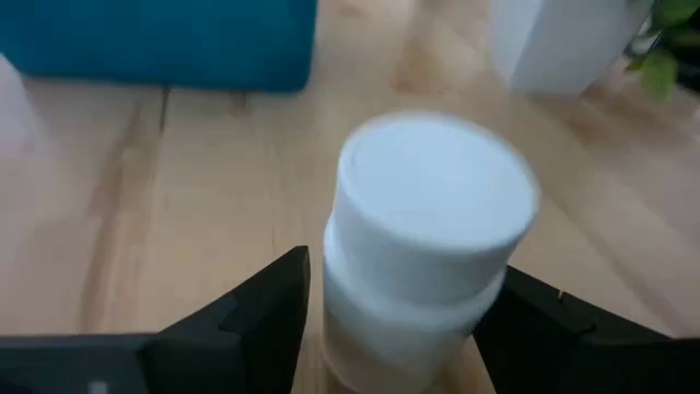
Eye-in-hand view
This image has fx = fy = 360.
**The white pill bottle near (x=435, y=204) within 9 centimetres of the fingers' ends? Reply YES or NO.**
YES

